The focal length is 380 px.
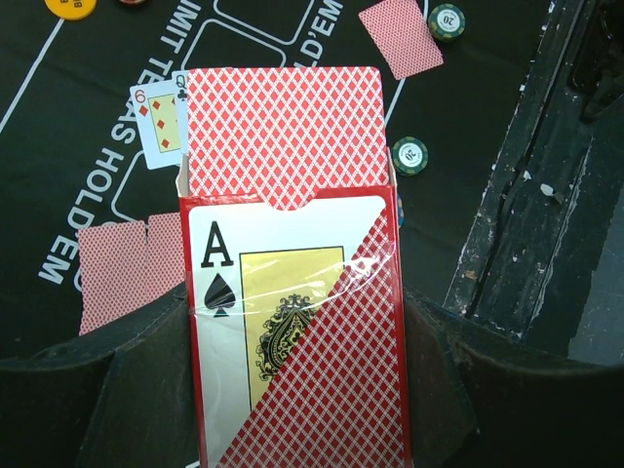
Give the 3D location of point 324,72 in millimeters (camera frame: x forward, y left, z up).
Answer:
(123, -6, 53)

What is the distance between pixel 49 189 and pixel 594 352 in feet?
1.964

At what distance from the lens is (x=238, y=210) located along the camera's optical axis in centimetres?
11.3

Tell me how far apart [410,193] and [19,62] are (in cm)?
41.6

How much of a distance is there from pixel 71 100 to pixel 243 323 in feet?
1.263

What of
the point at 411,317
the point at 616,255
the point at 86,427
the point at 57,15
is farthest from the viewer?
the point at 616,255

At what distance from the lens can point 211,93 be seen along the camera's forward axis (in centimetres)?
11.9

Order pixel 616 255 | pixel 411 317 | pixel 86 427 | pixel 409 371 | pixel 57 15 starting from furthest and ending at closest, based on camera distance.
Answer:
pixel 616 255
pixel 57 15
pixel 411 317
pixel 409 371
pixel 86 427

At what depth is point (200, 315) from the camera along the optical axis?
0.361 ft

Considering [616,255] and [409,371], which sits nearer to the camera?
[409,371]

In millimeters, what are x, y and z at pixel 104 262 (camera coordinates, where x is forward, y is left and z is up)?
(362, 191, -25)

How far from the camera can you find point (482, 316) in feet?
1.348

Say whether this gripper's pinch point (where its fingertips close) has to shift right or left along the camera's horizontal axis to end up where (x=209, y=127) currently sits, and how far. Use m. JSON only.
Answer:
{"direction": "left", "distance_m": 0.028}

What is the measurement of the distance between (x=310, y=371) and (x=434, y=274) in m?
0.324

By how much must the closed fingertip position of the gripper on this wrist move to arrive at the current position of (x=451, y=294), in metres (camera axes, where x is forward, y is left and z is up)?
(0.260, -0.160, -0.044)

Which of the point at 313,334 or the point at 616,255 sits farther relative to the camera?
the point at 616,255

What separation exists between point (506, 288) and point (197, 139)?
0.404 meters

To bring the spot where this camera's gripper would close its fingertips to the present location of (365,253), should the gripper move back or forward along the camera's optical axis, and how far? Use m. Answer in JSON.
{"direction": "back", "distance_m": 0.035}

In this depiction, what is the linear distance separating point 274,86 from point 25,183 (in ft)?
1.157

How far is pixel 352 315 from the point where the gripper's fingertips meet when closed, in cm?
4.0

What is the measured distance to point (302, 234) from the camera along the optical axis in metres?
0.113

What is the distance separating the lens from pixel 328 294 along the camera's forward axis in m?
0.113

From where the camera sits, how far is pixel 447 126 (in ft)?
1.387

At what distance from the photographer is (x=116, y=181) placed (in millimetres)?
372

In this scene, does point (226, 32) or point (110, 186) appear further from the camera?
point (226, 32)

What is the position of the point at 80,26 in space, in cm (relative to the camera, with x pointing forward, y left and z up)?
(38.1, 22.7, 21.3)

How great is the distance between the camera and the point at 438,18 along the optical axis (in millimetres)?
417
